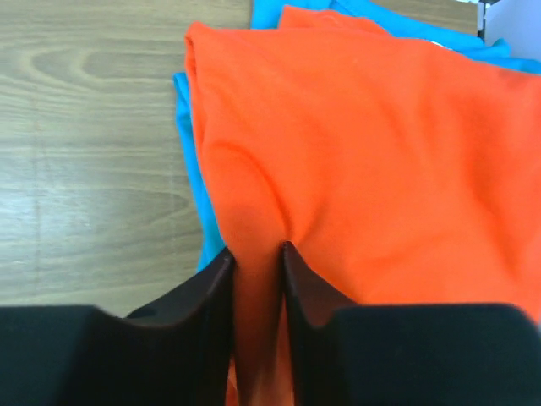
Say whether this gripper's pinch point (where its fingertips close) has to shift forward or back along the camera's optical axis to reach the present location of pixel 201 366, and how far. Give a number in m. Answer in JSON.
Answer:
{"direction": "back", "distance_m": 0.073}

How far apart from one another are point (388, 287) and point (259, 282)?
8.4 cm

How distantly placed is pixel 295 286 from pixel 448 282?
0.465ft

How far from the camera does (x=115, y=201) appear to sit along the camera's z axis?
0.182 metres

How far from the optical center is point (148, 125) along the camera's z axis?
7.26 inches

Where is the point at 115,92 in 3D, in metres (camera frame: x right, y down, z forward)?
(-0.086, -0.061, 0.179)

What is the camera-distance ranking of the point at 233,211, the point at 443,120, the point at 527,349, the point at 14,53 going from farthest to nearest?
the point at 443,120 > the point at 14,53 > the point at 233,211 > the point at 527,349

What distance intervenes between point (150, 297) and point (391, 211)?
146 millimetres

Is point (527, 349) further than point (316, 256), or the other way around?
point (316, 256)

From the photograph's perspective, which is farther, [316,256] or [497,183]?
[497,183]

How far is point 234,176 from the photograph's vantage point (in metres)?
0.148

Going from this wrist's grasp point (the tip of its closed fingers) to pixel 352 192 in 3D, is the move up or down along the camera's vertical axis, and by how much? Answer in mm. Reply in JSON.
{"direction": "up", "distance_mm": 26}

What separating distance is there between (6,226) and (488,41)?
35.3 centimetres

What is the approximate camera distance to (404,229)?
188 mm

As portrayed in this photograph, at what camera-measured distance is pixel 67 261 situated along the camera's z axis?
0.178 metres

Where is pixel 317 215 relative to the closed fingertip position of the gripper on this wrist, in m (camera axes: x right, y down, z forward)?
(0.029, -0.014, 0.022)

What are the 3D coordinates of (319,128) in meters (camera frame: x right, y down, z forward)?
(0.025, -0.041, 0.177)

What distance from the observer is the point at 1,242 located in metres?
0.169

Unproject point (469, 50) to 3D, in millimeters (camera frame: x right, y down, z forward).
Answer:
(140, -110, 233)

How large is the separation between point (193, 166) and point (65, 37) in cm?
9.3

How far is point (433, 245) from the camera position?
19.2 cm

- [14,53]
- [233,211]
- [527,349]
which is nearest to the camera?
[527,349]

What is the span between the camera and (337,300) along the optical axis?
8.1 centimetres

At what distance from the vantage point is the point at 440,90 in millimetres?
199

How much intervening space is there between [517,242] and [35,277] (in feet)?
0.928

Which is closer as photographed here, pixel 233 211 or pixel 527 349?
pixel 527 349

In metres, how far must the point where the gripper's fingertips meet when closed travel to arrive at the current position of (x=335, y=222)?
0.048
